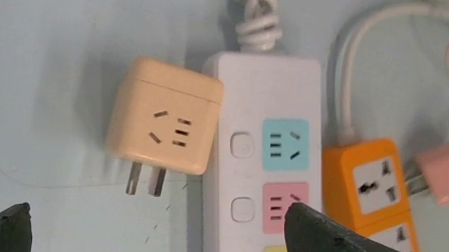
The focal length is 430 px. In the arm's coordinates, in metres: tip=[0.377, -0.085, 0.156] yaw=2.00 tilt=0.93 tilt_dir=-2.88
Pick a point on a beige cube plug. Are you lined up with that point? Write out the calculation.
Beige cube plug: pixel (166, 113)
Going straight down, the gripper lands at: (112, 195)
Error right in the picture: about 0.024 m
Error up in the picture: about 0.048 m
Picture right, in the arm's axes = (cos(yaw), sin(yaw)) = (cos(2.00), sin(2.00)) = (-0.416, 0.909)
Picture up, in the arm's axes = (-sin(yaw), cos(yaw)) = (-0.909, -0.416)
Move = error right * picture right + error up * picture up = 0.024 * (-0.416, 0.909) + 0.048 * (-0.909, -0.416) = (-0.054, 0.002) m
Goal = tip + move = (0.377, -0.085) + (-0.054, 0.002) = (0.323, -0.083) m
Length of the move = sqrt((-0.054)^2 + 0.002^2) = 0.054 m
Lined up (within 0.02 m)? 0.054 >= 0.02, so no
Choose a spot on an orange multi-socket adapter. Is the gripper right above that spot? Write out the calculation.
Orange multi-socket adapter: pixel (367, 198)
Going straight down, the gripper lands at: (112, 195)
Error right in the picture: about 0.177 m
Error up in the picture: about -0.003 m
Picture right, in the arm's axes = (cos(yaw), sin(yaw)) = (cos(2.00), sin(2.00)) = (-0.416, 0.909)
Picture up, in the arm's axes = (-sin(yaw), cos(yaw)) = (-0.909, -0.416)
Move = error right * picture right + error up * picture up = 0.177 * (-0.416, 0.909) + (-0.003) * (-0.909, -0.416) = (-0.071, 0.162) m
Goal = tip + move = (0.377, -0.085) + (-0.071, 0.162) = (0.306, 0.077) m
Length of the move = sqrt((-0.071)^2 + 0.162^2) = 0.177 m
Lined up (within 0.02 m)? 0.177 >= 0.02, so no
